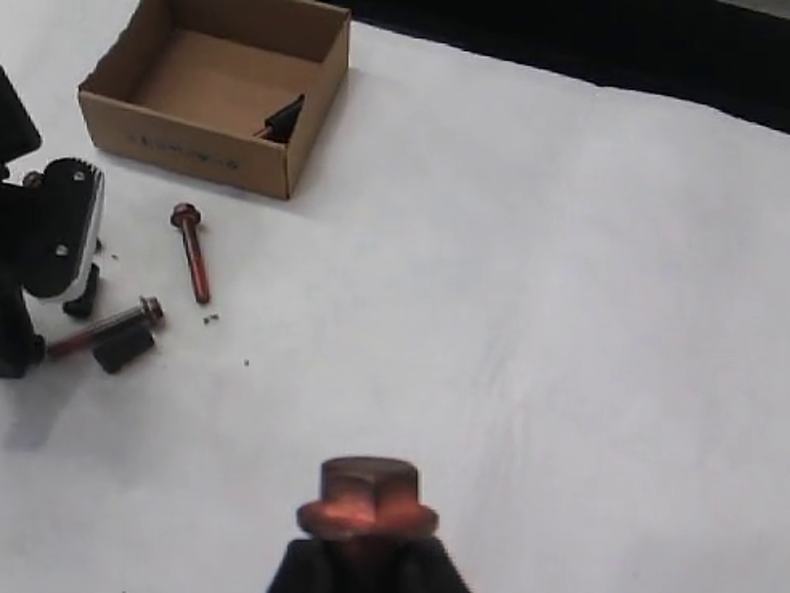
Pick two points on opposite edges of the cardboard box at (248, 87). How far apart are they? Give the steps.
Real size ≈ 16.0 cm
Edges: (108, 51), (330, 109)
Size in the image = √((330 − 108)² + (109 − 51)²) = 229 px
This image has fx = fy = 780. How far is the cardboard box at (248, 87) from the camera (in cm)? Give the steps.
Distance = focal length × real size / size in the image = 780 × 16.0 / 229 = 54.5 cm
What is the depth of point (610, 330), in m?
0.509
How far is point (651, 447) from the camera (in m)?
0.470
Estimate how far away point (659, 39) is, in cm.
64.7
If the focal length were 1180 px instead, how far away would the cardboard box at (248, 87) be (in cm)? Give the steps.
Distance = focal length × real size / size in the image = 1180 × 16.0 / 229 = 82.4 cm
